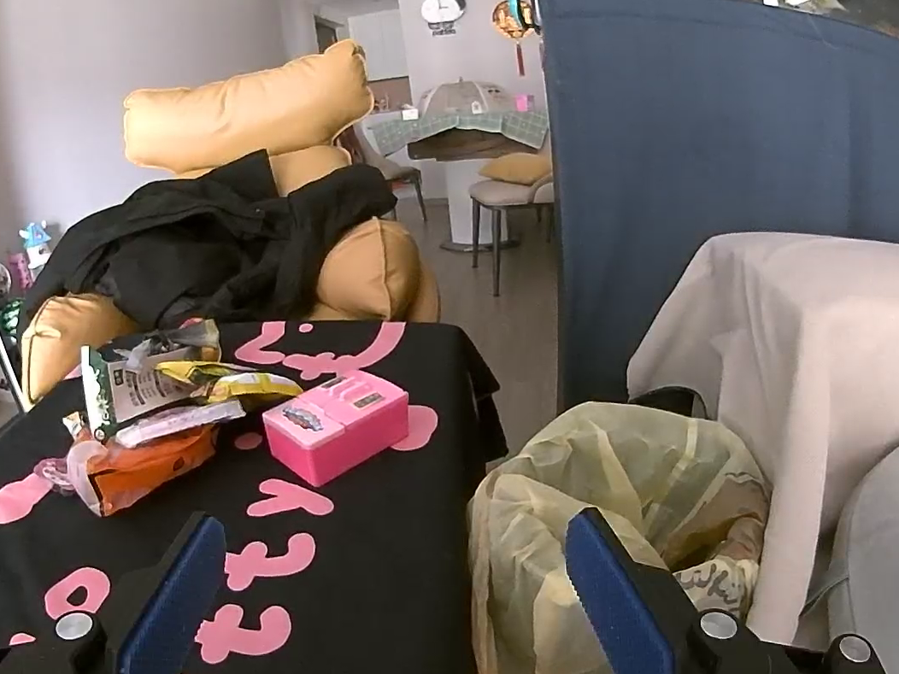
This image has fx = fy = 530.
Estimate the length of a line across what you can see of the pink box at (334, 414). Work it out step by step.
Physical span ~ 8.0 cm
Endpoints: (320, 385), (360, 464)
Span in the image = sqrt((360 - 320)**2 + (464 - 385)**2) = 89 px
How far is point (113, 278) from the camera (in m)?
0.808
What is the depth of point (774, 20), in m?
0.351
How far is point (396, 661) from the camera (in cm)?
28.3
